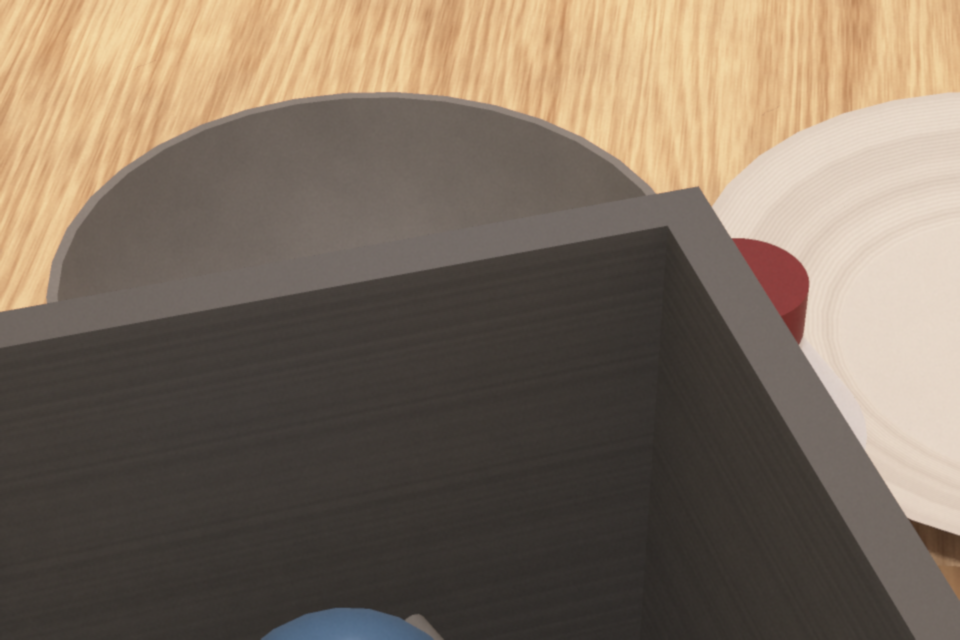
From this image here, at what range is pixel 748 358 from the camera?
15.48 inches

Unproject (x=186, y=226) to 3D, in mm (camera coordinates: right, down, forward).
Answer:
(-87, -28, 716)

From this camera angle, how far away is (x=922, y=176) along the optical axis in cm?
78.9

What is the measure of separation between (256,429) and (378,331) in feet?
0.093

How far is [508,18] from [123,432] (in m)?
0.492

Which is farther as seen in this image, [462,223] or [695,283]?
[462,223]

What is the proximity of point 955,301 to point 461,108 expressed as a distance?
0.546 ft

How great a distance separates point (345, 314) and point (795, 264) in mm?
158

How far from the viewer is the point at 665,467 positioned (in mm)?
449

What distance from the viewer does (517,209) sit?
72.7 cm

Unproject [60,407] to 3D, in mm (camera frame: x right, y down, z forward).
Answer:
(-71, 15, 406)

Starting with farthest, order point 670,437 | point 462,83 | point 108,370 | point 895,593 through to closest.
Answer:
point 462,83 → point 670,437 → point 108,370 → point 895,593

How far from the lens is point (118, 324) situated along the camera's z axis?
1.310ft

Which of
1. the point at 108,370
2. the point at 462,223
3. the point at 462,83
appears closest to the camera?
the point at 108,370

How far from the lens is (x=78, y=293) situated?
0.673 m

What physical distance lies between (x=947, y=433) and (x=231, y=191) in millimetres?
224

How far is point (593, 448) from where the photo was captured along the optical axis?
0.450 meters

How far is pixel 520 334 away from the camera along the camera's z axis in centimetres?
42.7

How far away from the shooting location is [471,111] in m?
0.722

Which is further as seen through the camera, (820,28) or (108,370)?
(820,28)

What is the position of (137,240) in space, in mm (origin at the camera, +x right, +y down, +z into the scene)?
(-100, -23, 702)

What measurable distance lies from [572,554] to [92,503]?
0.098 meters
